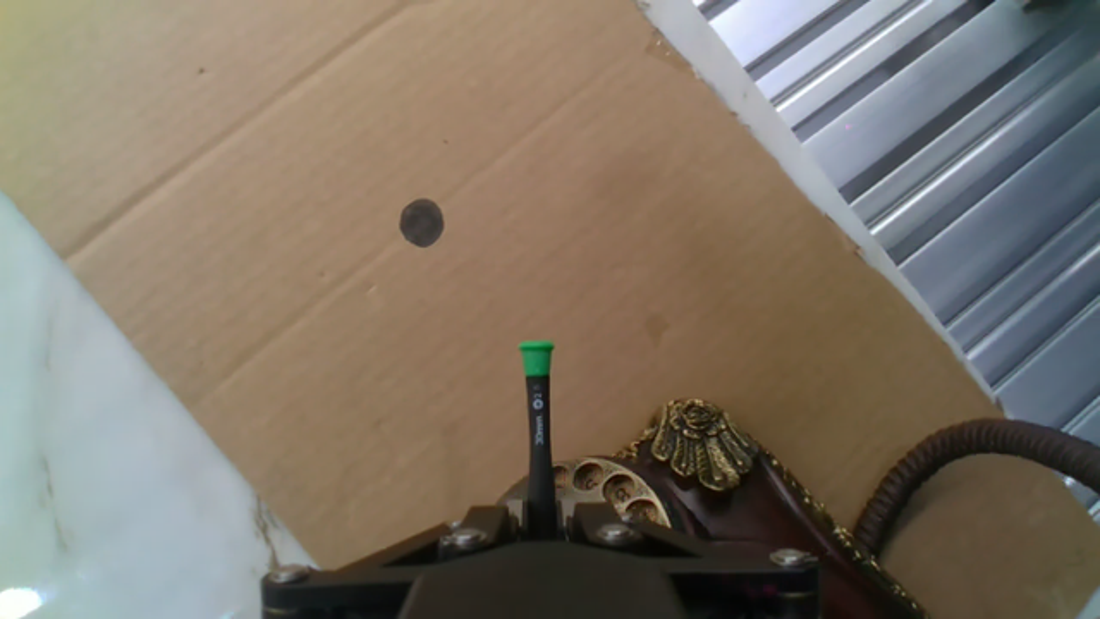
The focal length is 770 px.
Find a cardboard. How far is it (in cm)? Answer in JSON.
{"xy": [272, 117], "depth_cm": 36.9}
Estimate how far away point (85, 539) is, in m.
0.343
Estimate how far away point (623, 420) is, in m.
0.368
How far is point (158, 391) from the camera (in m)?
0.353
